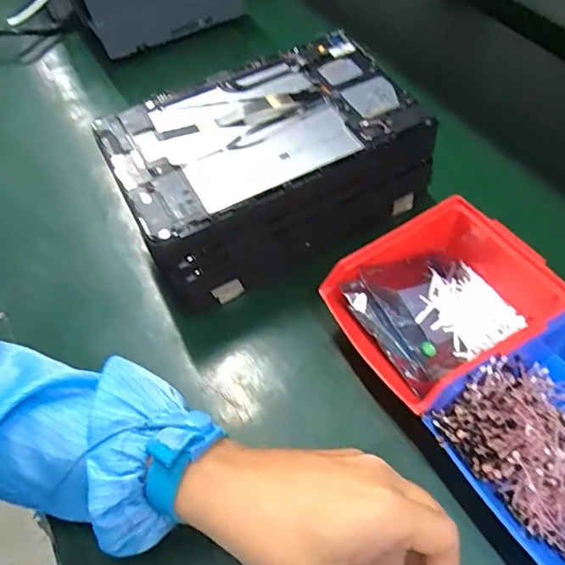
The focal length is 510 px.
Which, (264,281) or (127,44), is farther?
(127,44)

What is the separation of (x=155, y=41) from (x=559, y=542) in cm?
65.5

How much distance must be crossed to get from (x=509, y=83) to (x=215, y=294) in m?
1.498

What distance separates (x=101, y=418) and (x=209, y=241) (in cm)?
14.4

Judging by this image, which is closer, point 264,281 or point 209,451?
point 209,451

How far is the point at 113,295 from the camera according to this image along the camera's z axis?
45.0 cm

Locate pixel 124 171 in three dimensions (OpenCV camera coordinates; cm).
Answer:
(-11.9, -8.3, 38.6)

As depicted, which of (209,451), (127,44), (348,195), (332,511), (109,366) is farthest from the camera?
(127,44)

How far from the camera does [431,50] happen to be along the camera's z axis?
4.931 ft

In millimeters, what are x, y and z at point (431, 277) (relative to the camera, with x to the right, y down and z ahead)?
(117, -4, 404)

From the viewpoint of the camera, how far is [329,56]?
1.503ft

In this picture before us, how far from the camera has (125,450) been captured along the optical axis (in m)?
0.268

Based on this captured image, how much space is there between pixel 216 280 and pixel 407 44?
53.14 inches

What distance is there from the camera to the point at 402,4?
4.688ft

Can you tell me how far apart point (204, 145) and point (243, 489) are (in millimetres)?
260

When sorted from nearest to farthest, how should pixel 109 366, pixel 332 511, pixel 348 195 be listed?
pixel 332 511
pixel 109 366
pixel 348 195

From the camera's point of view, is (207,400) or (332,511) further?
(207,400)

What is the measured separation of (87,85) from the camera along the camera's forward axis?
2.040 ft

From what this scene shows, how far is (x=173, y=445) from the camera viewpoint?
263 millimetres

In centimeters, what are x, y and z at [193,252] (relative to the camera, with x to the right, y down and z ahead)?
(-6.4, -2.2, 37.3)

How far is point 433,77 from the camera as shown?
154.8 cm

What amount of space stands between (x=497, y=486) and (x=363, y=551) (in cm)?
11.1

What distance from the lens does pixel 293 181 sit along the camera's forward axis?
0.378 meters
